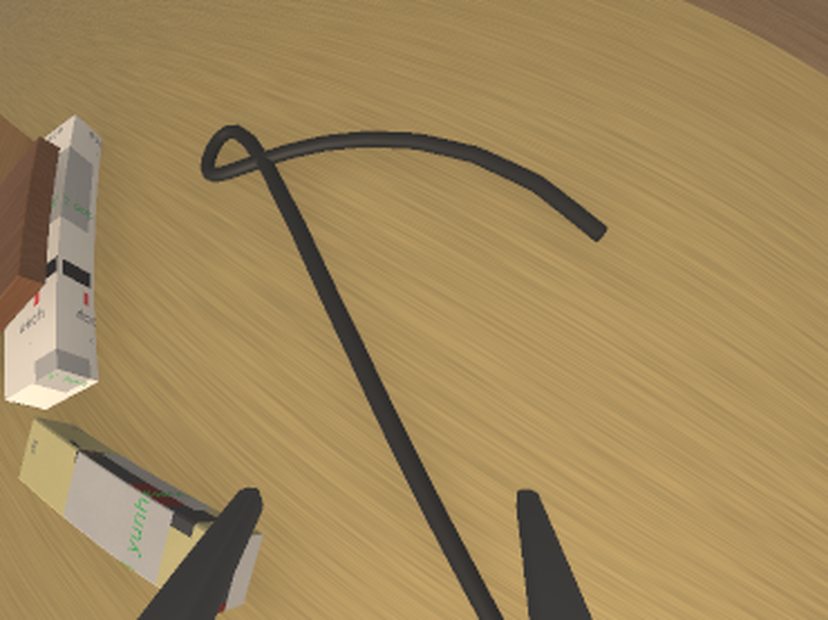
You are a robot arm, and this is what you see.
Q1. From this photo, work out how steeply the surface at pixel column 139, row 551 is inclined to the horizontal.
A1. around 0°

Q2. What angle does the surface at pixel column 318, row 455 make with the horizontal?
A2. around 0°

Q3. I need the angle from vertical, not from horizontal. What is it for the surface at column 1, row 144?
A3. around 0°

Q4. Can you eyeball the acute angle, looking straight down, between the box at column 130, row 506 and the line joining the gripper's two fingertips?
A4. around 19°

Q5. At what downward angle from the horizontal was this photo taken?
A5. around 67°

